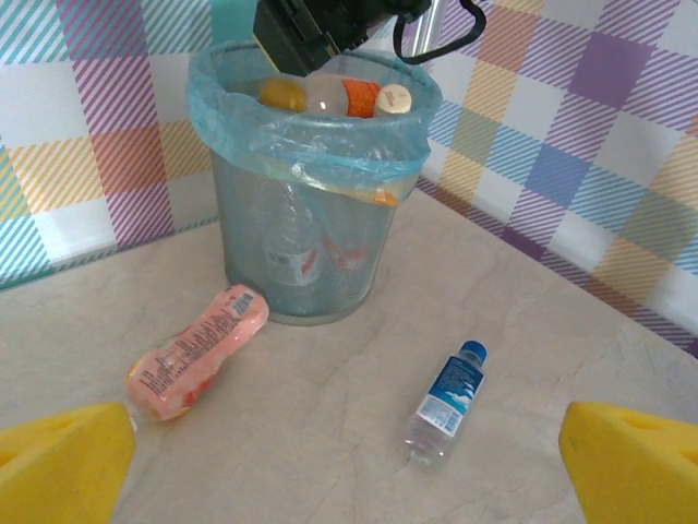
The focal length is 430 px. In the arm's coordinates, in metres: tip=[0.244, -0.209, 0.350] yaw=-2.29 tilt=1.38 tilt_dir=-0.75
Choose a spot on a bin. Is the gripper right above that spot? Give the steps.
Bin: pixel (311, 188)
Going straight down, the gripper lands: below the picture
Offset right in the picture ≈ -0.014 m
Offset up in the picture ≈ 0.320 m
Picture right, in the arm's axes = (cos(yaw), sin(yaw)) = (cos(-2.29), sin(-2.29)) = (-0.659, -0.752)
Picture up, in the arm's axes = (-sin(yaw), cos(yaw)) = (0.752, -0.659)
Move = offset right · picture right + offset up · picture up = -0.014 · (-0.659, -0.752) + 0.320 · (0.752, -0.659) = (0.250, -0.200) m
New position = tip + move = (0.244, -0.209) + (0.250, -0.200) = (0.494, -0.409) m
Distance to move = √(0.250² + (-0.200)²) = 0.320 m
Lined up (within 0.02 m)? 0.320 ≥ 0.02, so no
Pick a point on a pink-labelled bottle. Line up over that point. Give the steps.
Pink-labelled bottle: pixel (168, 379)
Going straight down, the gripper lands: below the picture
Offset right in the picture ≈ -0.130 m
Offset up in the picture ≈ 0.204 m
Picture right, in the arm's axes = (cos(yaw), sin(yaw)) = (cos(-2.29), sin(-2.29)) = (-0.659, -0.752)
Picture up, in the arm's axes = (-sin(yaw), cos(yaw)) = (0.752, -0.659)
Move = offset right · picture right + offset up · picture up = -0.130 · (-0.659, -0.752) + 0.204 · (0.752, -0.659) = (0.239, -0.037) m
New position = tip + move = (0.244, -0.209) + (0.239, -0.037) = (0.483, -0.246) m
Distance to move = √(0.239² + (-0.037)²) = 0.242 m
Lined up already (within 0.02 m)? 0.242 ≥ 0.02, so no
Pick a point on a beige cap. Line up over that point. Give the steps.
Beige cap: pixel (394, 100)
Going straight down, the gripper lands: below the picture
Offset right in the picture ≈ 0.052 m
Offset up in the picture ≈ 0.349 m
Picture right, in the arm's axes = (cos(yaw), sin(yaw)) = (cos(-2.29), sin(-2.29)) = (-0.659, -0.752)
Picture up, in the arm's axes = (-sin(yaw), cos(yaw)) = (0.752, -0.659)
Move = offset right · picture right + offset up · picture up = 0.052 · (-0.659, -0.752) + 0.349 · (0.752, -0.659) = (0.228, -0.269) m
New position = tip + move = (0.244, -0.209) + (0.228, -0.269) = (0.472, -0.478) m
Distance to move = √(0.228² + (-0.269)²) = 0.353 m
Lined up already (within 0.02 m)? 0.353 ≥ 0.02, so no
